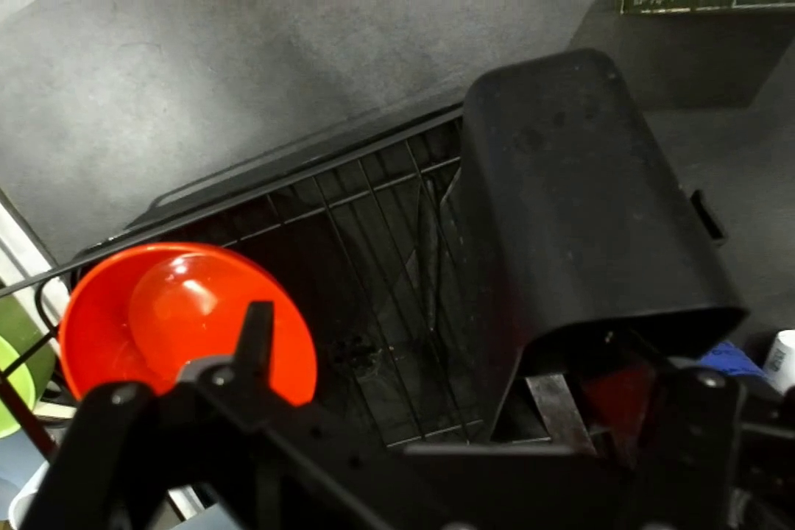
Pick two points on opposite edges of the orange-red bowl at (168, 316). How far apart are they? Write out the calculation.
Physical span ≈ 13.1 cm
Edge pixels: (61, 320), (306, 325)
Apparent span = √((306 - 61)² + (325 - 320)²) = 245 px
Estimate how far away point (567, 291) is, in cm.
13.6
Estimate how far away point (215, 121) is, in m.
0.337
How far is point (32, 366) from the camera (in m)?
0.478
